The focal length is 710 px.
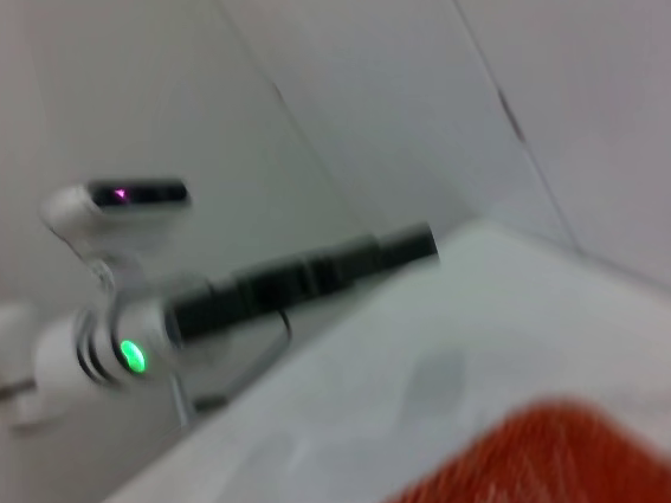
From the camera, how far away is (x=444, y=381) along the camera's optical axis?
23.07 inches

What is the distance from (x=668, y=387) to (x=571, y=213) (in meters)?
0.167

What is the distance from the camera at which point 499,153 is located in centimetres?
60.6

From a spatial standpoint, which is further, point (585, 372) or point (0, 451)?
point (0, 451)

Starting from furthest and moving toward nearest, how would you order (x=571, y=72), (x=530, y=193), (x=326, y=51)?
(x=326, y=51) → (x=530, y=193) → (x=571, y=72)

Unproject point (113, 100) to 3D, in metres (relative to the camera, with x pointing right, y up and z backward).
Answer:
(-0.267, 0.182, -0.870)

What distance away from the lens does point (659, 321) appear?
0.509 metres

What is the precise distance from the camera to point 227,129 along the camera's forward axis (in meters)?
0.942

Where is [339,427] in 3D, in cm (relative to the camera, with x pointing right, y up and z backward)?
(0.3, -15.0, -60.9)

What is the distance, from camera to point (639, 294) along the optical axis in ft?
1.785

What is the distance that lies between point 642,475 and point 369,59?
1.551 feet

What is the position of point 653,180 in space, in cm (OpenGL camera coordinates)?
(20.0, 4.5, -45.4)

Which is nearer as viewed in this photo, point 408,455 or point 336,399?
point 408,455

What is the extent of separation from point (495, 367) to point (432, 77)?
0.818 ft

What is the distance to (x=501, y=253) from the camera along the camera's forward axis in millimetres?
697

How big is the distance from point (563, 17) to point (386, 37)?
0.236 m

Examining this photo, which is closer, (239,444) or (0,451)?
(239,444)

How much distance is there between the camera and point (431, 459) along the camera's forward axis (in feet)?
1.703

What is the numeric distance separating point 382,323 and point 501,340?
0.495 ft

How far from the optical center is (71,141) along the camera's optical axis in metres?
0.859

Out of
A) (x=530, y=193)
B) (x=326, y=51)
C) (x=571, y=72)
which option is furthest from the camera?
(x=326, y=51)

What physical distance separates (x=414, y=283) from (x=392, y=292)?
2.7 centimetres

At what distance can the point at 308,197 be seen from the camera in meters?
1.013
